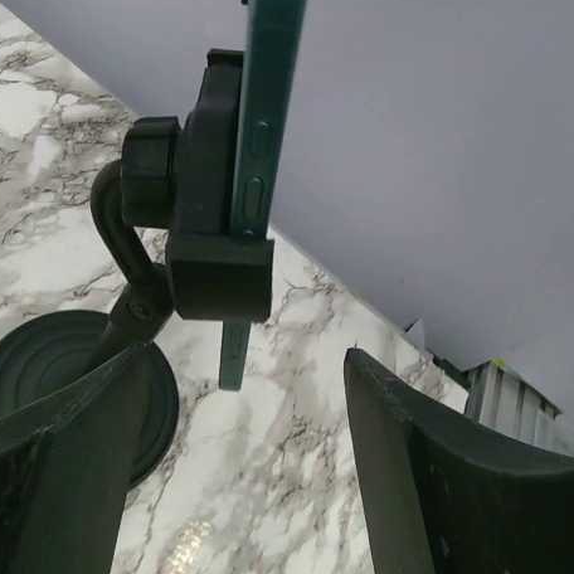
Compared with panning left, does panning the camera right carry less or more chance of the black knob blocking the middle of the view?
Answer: less
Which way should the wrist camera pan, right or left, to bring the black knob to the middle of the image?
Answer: left
